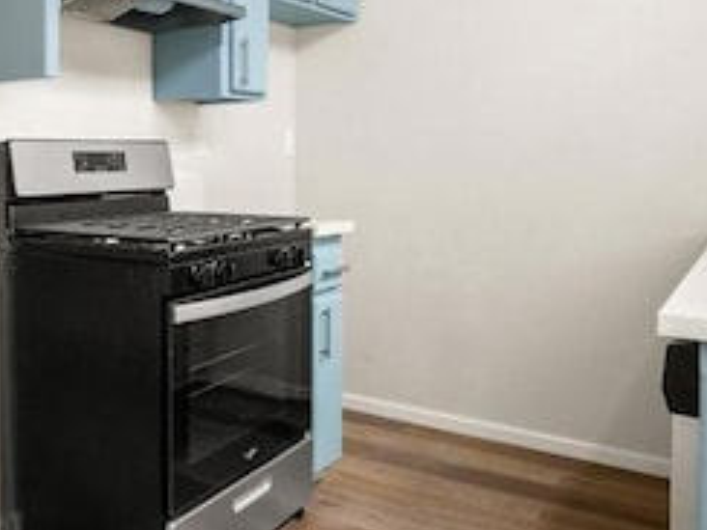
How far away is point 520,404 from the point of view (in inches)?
140

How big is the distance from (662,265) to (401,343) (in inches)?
41.4

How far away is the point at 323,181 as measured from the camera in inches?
151

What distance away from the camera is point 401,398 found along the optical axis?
3781 mm

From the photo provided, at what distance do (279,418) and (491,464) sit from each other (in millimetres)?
1067

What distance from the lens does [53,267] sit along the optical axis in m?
2.16

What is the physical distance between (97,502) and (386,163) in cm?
204

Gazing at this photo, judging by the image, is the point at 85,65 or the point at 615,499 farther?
the point at 615,499

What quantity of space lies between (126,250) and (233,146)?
1.53 metres

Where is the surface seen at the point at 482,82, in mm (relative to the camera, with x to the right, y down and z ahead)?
(485, -750, 3460)

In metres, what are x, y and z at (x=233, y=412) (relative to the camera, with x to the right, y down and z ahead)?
(-0.36, 0.42, 2.38)

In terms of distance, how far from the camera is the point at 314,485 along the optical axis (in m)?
3.01

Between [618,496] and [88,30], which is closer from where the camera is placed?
[88,30]

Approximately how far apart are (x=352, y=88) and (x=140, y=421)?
6.90ft

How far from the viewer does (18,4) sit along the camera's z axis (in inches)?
78.7

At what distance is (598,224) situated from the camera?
3.35 m

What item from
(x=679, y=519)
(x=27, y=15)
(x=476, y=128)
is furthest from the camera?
(x=476, y=128)

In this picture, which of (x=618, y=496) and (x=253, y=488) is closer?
(x=253, y=488)

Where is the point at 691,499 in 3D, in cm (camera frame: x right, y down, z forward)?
(54, 38, 161)

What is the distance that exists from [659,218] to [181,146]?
1.75 meters

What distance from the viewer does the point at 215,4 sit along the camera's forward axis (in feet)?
8.68

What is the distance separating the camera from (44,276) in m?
2.18

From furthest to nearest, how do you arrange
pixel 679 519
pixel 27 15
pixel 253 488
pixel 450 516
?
pixel 450 516, pixel 253 488, pixel 27 15, pixel 679 519
